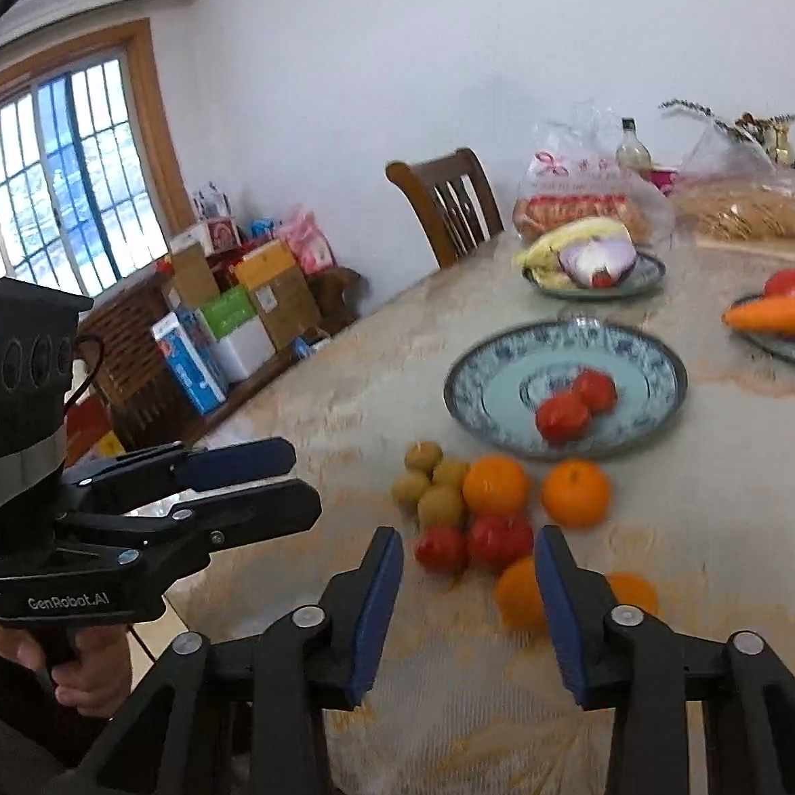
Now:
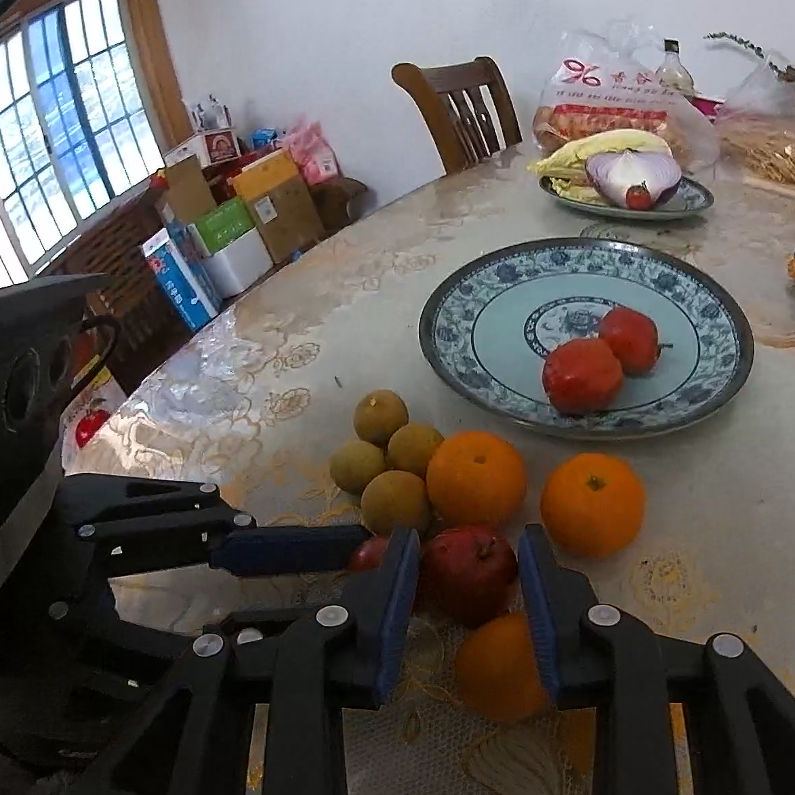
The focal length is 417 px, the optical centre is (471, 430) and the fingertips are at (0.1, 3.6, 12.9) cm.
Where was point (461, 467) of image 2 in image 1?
[486, 477]
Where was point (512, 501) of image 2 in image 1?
[521, 497]
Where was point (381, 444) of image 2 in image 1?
[428, 472]
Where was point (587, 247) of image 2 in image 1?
[563, 325]
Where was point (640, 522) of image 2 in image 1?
[607, 505]
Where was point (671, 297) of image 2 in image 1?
[628, 357]
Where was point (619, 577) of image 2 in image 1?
[597, 545]
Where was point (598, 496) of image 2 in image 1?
[576, 485]
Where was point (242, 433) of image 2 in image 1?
[307, 479]
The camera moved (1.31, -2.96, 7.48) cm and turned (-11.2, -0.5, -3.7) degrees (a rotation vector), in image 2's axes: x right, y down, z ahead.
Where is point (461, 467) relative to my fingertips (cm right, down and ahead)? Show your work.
In image 1: (486, 477)
Lens distortion: small
Corrected for the turn = (486, 477) rotated by (11.2, 0.5, 3.7) degrees = (489, 396)
Parallax in y = 396 − 467 = -71 px
Pixels from centre = 396 − 430 = -34 px
Depth = (focal length × move down − pixels from centre × move ahead) ÷ parallax = (417 × (-2.96) − (-34) × 7.48) ÷ (-71) = (-1234.32 − (-254.32)) ÷ (-71) = -980 ÷ (-71) = 13.8 cm
Right of the camera = (x − centre x) × depth ÷ focal length = (461 − 471) × 13.8 ÷ 417 = -0.3 cm
Down from the camera = (y − centre y) × depth ÷ focal length = (467 − 430) × 13.8 ÷ 417 = 1.2 cm
Offset = (right, down, depth) − fingertips = (-0.3, 1.2, 13.8) − (0.1, 3.6, 12.9) = (-0.4, -2.4, 0.9) cm
Between the fingers? no
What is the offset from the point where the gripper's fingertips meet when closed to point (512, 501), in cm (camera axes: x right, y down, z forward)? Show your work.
In image 1: (521, 497)
Lens distortion: small
Corrected for the turn = (521, 497) rotated by (11.2, 0.5, 3.7) degrees = (522, 418)
Parallax in y = 418 − 501 = -83 px
Pixels from centre = 418 − 430 = -12 px
Depth = (focal length × move down − pixels from centre × move ahead) ÷ parallax = (417 × (-2.96) − (-12) × 7.48) ÷ (-83) = (-1234.32 − (-89.76)) ÷ (-83) = -1144.56 ÷ (-83) = 13.8 cm
Right of the camera = (x − centre x) × depth ÷ focal length = (512 − 471) × 13.8 ÷ 417 = 1.4 cm
Down from the camera = (y − centre y) × depth ÷ focal length = (501 − 430) × 13.8 ÷ 417 = 2.3 cm
Offset = (right, down, depth) − fingertips = (1.4, 2.3, 13.8) − (0.1, 3.6, 12.9) = (1.3, -1.3, 0.9) cm
Between the fingers? maybe
